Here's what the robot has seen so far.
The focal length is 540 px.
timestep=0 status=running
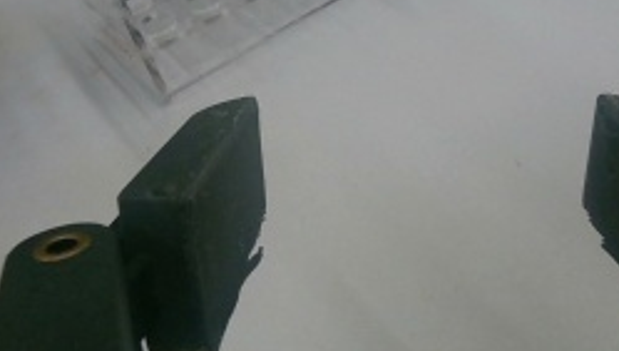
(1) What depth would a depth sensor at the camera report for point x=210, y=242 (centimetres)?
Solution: 8 centimeters
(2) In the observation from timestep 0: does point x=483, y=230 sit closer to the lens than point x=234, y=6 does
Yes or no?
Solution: yes
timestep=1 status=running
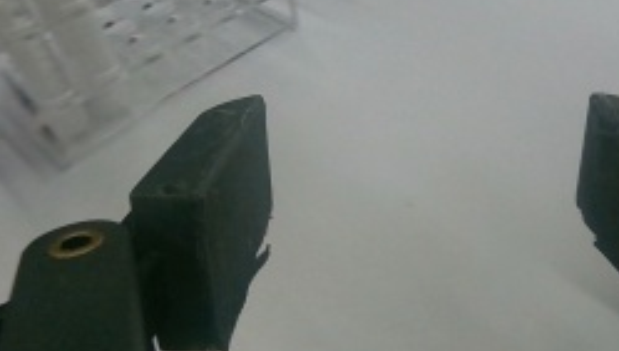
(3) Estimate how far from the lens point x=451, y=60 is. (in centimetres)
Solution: 30 centimeters
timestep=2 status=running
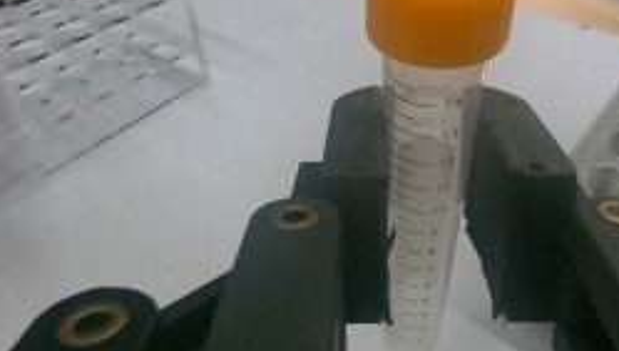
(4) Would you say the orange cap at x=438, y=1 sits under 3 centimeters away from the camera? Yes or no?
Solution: no
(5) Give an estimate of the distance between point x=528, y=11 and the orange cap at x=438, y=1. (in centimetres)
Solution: 40 centimeters
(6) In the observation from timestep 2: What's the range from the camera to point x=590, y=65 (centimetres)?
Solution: 35 centimeters
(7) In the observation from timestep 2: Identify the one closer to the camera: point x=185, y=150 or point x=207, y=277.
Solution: point x=207, y=277
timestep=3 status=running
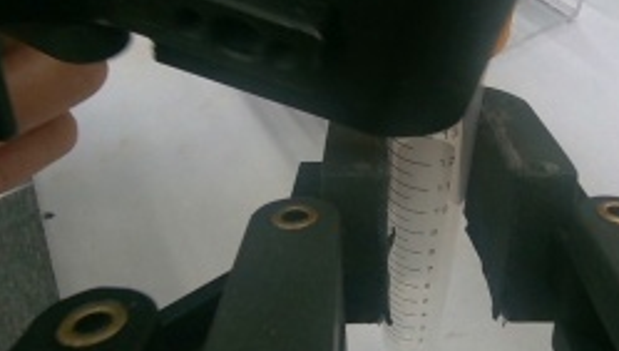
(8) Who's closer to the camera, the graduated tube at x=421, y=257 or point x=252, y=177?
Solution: the graduated tube at x=421, y=257
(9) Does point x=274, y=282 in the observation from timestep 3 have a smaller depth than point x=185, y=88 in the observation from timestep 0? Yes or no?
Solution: yes
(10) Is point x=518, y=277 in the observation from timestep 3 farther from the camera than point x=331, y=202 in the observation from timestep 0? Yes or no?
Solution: no
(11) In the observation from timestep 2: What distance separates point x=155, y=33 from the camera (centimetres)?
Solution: 36 centimeters
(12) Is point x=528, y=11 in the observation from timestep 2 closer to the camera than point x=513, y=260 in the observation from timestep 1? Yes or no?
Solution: no
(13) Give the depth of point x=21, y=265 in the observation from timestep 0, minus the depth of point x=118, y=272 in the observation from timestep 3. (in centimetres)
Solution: -14 centimeters
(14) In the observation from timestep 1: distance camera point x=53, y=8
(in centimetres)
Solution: 24 centimeters
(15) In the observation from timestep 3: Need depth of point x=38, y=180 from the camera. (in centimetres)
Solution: 25 centimeters
